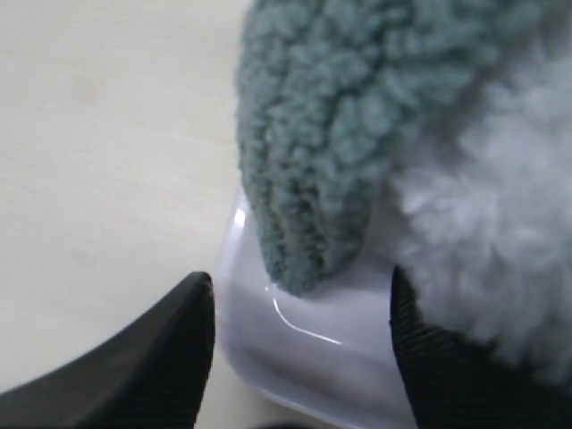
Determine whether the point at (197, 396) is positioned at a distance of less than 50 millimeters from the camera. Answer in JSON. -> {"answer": false}
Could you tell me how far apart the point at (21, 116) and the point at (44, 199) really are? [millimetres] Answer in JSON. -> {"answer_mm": 43}
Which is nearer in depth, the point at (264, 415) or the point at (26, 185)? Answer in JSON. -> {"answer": "point at (264, 415)"}
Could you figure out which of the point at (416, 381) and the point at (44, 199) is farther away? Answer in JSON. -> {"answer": "point at (44, 199)"}
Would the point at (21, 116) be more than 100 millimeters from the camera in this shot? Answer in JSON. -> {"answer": true}
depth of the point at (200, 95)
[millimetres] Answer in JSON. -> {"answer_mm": 175}
